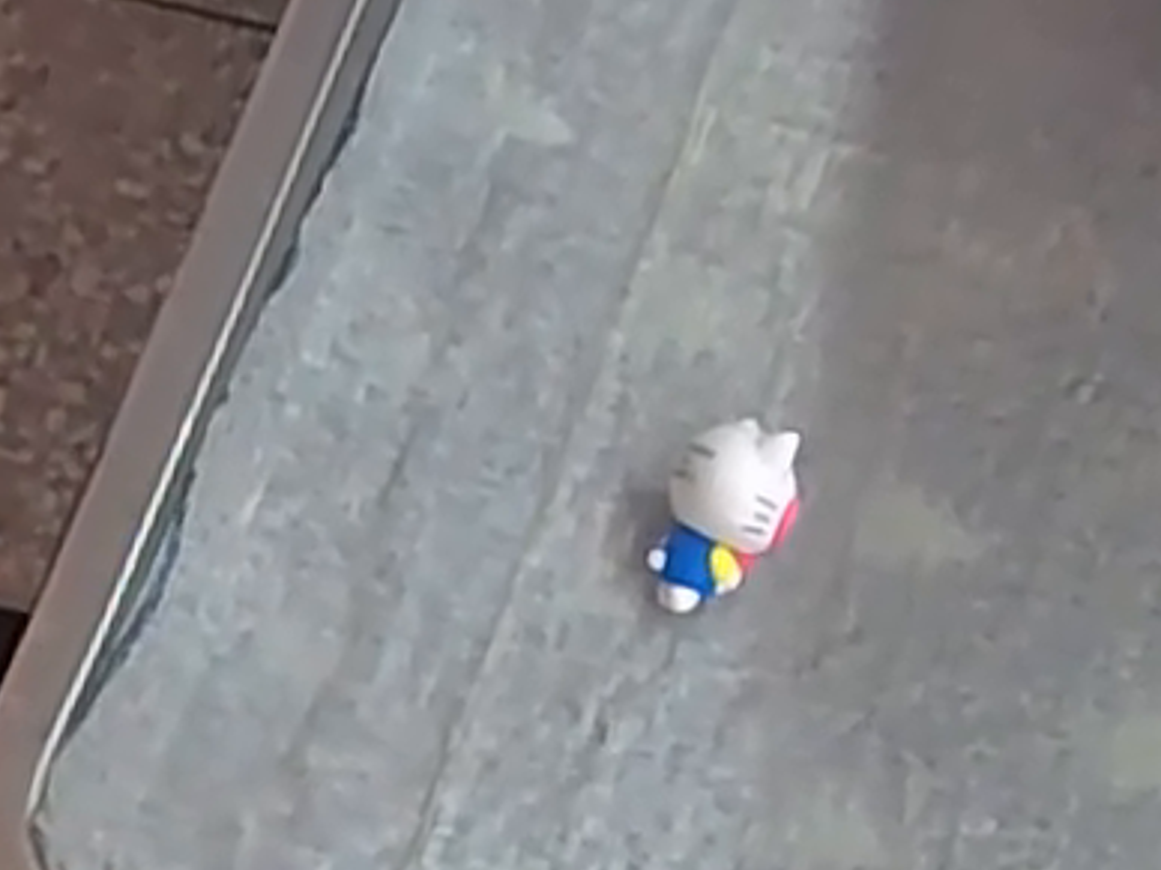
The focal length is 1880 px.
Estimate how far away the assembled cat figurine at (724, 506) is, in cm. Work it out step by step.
Edges: (743, 419), (688, 615)
Actual span ≈ 3.5 cm
Span in pixels = √((743 − 688)² + (615 − 419)²) = 204 px
Distance = focal length × actual span / span in pixels = 1880 × 3.5 / 204 = 32.3 cm
